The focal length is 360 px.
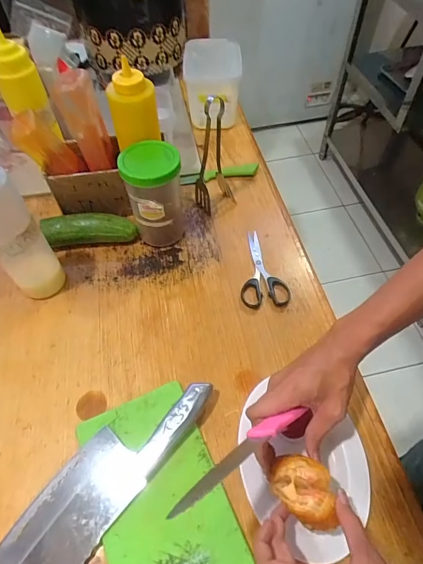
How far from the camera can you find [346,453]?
0.42m

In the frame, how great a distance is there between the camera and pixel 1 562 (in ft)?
1.23

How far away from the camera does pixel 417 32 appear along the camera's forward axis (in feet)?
5.24

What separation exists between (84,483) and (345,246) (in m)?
1.48

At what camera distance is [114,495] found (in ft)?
1.32

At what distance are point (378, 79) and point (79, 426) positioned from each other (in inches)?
66.07

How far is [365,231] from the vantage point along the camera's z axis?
167.8 cm

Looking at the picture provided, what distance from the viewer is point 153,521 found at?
15.35 inches

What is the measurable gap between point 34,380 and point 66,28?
0.63 m

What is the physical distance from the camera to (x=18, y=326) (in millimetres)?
541

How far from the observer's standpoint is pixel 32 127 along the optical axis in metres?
0.53

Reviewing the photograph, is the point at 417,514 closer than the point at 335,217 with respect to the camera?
Yes

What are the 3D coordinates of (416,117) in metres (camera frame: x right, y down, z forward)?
(0.768, -0.618, 1.363)

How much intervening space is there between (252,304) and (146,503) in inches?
11.46

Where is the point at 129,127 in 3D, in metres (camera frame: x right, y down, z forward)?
(-0.127, -0.238, 0.558)

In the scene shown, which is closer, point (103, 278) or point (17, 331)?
point (17, 331)

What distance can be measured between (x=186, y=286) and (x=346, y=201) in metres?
1.78

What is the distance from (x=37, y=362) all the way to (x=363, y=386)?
0.44m

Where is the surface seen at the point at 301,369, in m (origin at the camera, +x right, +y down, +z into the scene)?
(0.092, 0.090, 0.372)

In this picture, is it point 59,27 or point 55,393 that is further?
point 59,27

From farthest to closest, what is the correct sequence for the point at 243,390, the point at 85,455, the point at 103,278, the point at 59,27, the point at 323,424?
the point at 59,27, the point at 103,278, the point at 243,390, the point at 85,455, the point at 323,424

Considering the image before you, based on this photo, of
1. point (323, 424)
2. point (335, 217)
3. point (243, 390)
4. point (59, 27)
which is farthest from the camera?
point (335, 217)

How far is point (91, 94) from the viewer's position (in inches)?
20.95
